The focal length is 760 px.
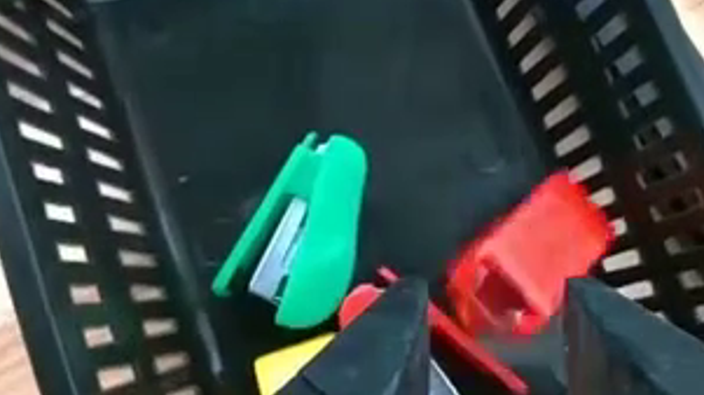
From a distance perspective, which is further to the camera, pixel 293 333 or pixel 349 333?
pixel 293 333

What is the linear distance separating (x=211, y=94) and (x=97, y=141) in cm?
2.9

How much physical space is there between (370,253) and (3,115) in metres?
0.079

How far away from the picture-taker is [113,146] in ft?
0.516

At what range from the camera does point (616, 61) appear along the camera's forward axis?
141mm

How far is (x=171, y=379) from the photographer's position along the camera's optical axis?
144 mm

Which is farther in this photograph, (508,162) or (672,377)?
(508,162)

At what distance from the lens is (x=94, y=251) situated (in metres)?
0.132

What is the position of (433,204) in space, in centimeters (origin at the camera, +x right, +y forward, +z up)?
(1.9, 16.9, -0.2)

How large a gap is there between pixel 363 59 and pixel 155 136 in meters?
0.049

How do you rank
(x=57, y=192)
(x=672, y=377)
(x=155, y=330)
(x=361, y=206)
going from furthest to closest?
(x=361, y=206) → (x=155, y=330) → (x=57, y=192) → (x=672, y=377)

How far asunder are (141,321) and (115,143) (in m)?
0.039

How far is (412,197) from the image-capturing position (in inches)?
6.67

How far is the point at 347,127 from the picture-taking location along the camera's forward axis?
17.2 cm

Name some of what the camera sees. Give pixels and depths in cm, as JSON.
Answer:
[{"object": "green stapler", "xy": [305, 225], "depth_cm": 15.3}, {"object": "black basket", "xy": [94, 153], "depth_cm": 14.9}, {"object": "red stapler", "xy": [529, 251], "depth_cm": 14.6}]

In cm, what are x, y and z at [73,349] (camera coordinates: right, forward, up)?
(-3.9, 11.3, -2.2)

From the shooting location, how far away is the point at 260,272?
0.497ft

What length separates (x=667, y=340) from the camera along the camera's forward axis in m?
0.081
